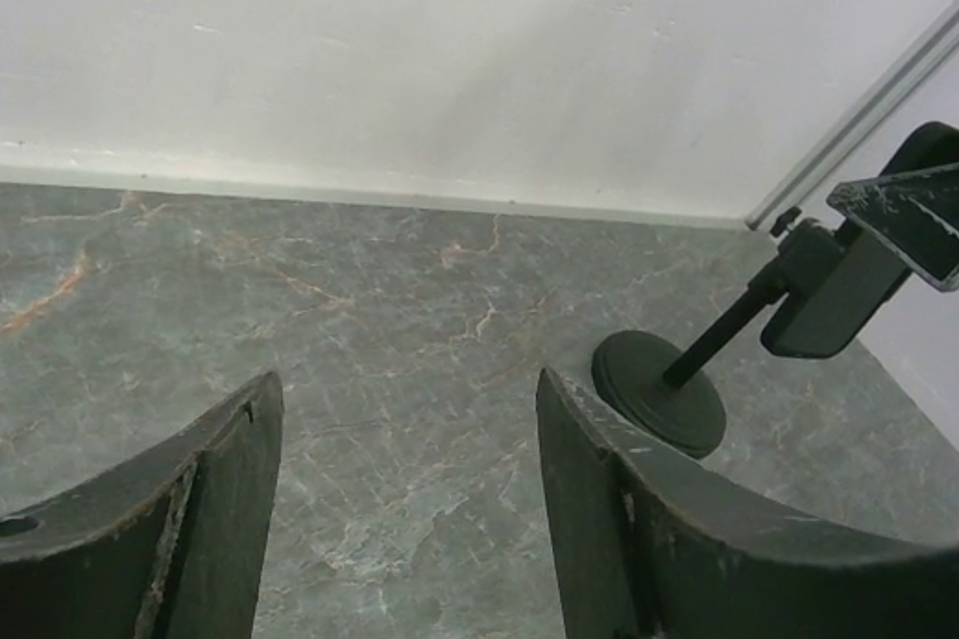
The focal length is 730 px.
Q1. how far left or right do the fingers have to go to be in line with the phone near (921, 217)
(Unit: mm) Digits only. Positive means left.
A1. -246

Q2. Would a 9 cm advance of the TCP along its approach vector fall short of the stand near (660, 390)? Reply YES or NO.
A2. YES

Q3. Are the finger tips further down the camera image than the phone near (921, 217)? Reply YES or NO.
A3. YES

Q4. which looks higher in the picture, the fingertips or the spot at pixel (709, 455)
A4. the fingertips

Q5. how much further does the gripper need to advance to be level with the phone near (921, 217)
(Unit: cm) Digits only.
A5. 17.1

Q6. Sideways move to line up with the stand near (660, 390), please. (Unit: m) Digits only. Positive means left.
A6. -0.180

